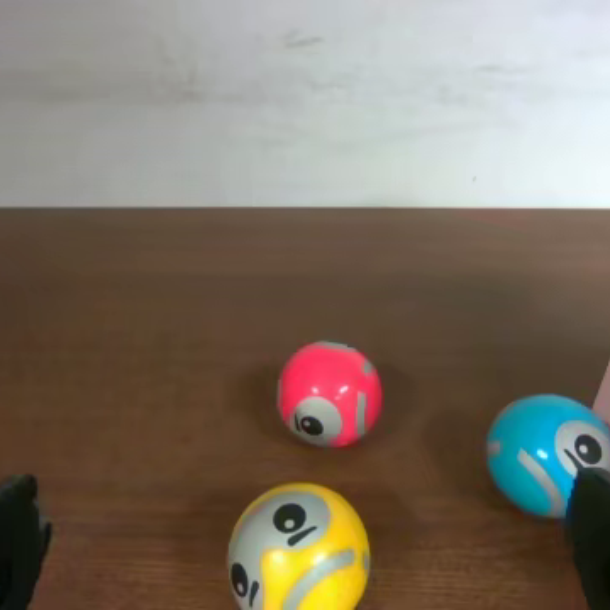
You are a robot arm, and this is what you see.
Counting pixel rows from the top of the image, which of the red ball located at x=331, y=387 or the yellow ball located at x=300, y=544 has the lower row index? the red ball
If the photo is rotated 90 degrees clockwise, which ends up farther right: the yellow ball located at x=300, y=544 or the red ball located at x=331, y=387? the red ball
